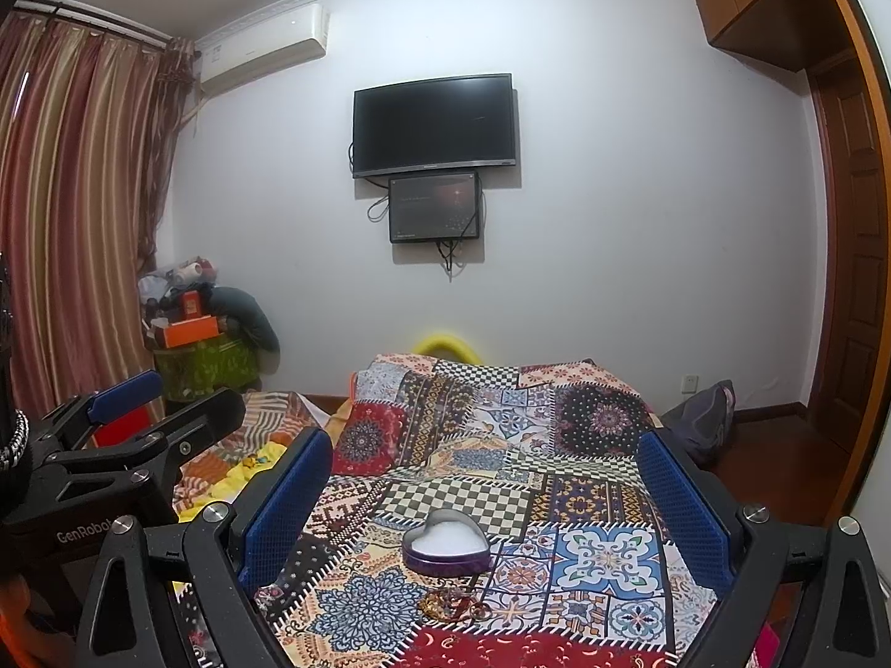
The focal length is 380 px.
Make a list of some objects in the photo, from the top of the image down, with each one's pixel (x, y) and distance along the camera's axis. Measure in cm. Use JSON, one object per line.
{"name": "white air conditioner", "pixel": [284, 41], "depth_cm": 134.7}
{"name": "wall-mounted black television", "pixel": [466, 121], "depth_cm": 146.7}
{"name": "small black monitor", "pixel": [428, 207], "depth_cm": 155.8}
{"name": "orange box", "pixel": [190, 300], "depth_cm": 136.0}
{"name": "orange box", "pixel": [184, 332], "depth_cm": 133.0}
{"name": "yellow chair", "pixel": [440, 345], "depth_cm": 175.6}
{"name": "dark backpack", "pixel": [701, 424], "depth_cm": 141.2}
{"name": "purple heart-shaped box", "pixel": [449, 543], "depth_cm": 40.5}

